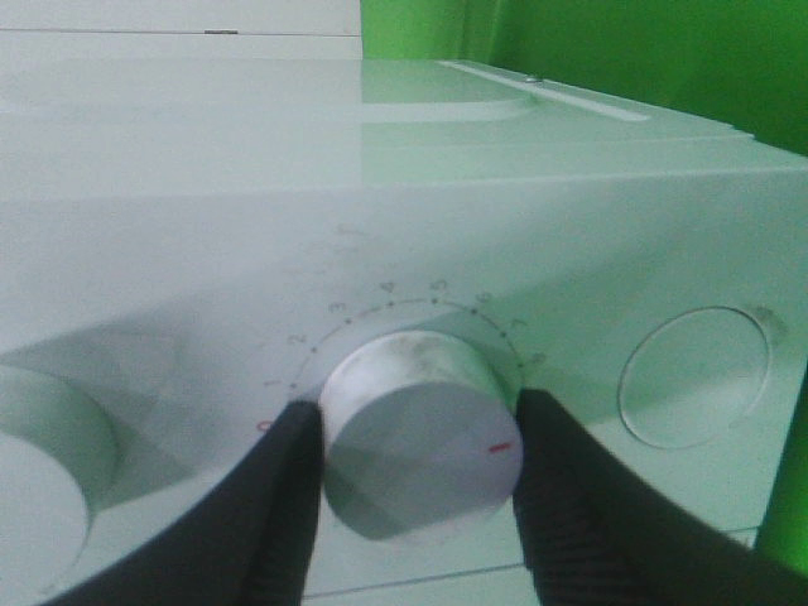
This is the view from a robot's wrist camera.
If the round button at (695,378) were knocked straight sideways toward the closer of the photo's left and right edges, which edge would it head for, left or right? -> right
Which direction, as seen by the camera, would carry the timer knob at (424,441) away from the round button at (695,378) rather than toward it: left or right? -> left
